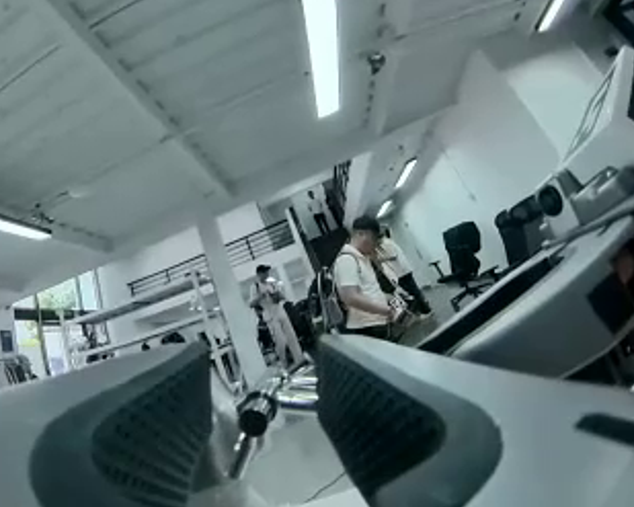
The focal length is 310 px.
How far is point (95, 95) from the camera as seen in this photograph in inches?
63.27

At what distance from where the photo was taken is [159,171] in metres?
2.736

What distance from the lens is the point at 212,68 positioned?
184.1 centimetres

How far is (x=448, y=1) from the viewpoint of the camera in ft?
6.426

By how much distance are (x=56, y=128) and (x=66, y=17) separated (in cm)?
98.1

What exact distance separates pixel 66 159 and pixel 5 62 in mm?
1093

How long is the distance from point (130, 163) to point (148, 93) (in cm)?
89.3

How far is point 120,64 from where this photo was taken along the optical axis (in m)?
1.474

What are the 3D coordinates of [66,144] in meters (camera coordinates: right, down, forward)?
(-2.017, -0.810, 1.890)

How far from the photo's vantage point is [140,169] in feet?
8.532

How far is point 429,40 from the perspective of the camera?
2.271m

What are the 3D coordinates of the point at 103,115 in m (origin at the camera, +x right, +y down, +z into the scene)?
(-1.590, -0.986, 1.807)

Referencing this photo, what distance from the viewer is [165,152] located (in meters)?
2.516

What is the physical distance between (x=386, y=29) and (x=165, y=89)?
1822 millimetres

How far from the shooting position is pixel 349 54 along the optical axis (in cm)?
222.0

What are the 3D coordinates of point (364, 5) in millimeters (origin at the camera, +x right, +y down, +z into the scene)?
(407, -1739, 1778)

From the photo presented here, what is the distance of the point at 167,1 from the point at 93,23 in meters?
0.462
